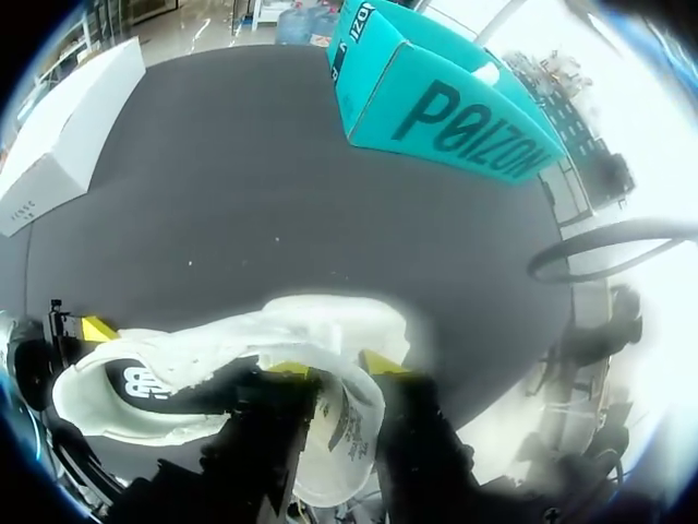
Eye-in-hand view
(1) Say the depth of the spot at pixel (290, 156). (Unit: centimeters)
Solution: About 23.8 cm.
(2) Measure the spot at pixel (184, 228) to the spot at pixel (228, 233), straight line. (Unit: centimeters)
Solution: About 4.9 cm.
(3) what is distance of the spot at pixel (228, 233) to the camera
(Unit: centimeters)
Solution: About 20.3 cm.
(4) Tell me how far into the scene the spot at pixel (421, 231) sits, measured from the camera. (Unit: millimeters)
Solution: About 267 mm.
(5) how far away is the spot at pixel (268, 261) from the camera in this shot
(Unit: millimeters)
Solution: About 209 mm.
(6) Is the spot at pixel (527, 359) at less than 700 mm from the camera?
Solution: Yep.
